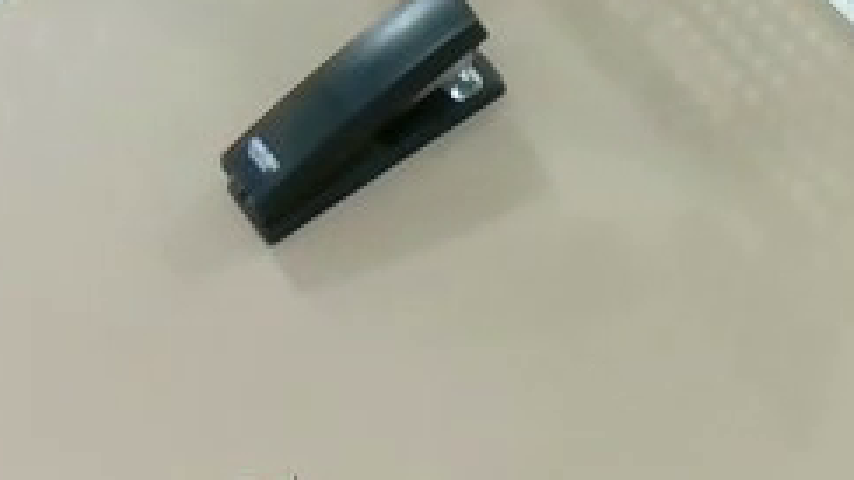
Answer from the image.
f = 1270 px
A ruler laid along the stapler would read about 116 mm.
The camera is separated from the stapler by 476 mm.
